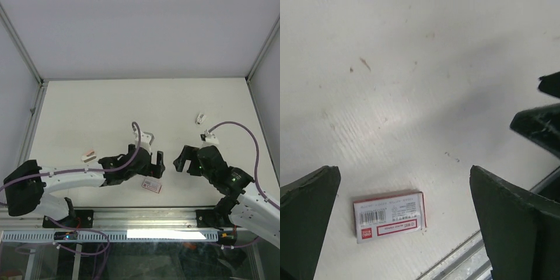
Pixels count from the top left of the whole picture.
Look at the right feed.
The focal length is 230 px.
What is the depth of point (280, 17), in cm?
21.0
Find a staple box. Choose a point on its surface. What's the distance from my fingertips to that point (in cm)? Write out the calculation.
Where the fingertips would meet: at (402, 170), depth ~ 14.9 cm
Staple box: at (389, 216), depth ~ 22.8 cm
Ahead = object depth - fingertip depth = 22.8 - 14.9 = 7.9 cm
Right of the fingertips ~ -1.3 cm
Down from the fingertips ~ 5.5 cm
Distance = sqrt(ahead**2 + right**2 + down**2) = sqrt(7.9**2 + (-1.3)**2 + 5.5**2) = 9.7 cm
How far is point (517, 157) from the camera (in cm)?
30.2
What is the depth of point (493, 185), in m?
0.107
